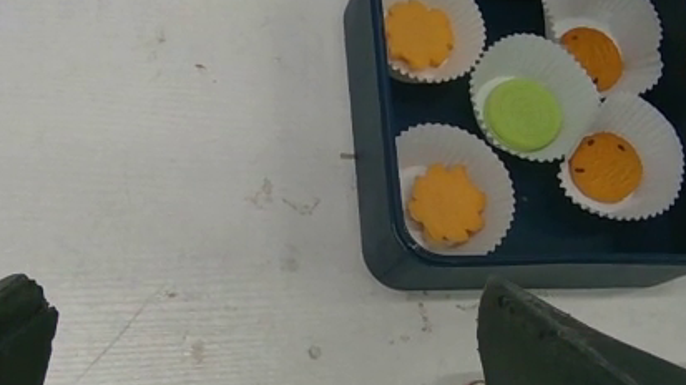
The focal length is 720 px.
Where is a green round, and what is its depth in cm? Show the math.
Position in the image: (522, 115)
Opposite edges: (495, 87), (551, 142)
Span in pixels = √((551 - 495)² + (142 - 87)²) = 78 px
Actual span ≈ 4.5 cm
Depth = focal length · actual span / span in pixels = 720 · 4.5 / 78 = 41.5 cm
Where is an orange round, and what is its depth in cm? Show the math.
Position in the image: (605, 163)
Opposite edges: (580, 143), (631, 194)
Span in pixels = √((631 - 580)² + (194 - 143)²) = 72 px
Actual span ≈ 4.1 cm
Depth = focal length · actual span / span in pixels = 720 · 4.1 / 72 = 41.0 cm
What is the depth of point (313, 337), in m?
0.362
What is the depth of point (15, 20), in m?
0.394
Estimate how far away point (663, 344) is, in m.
0.391
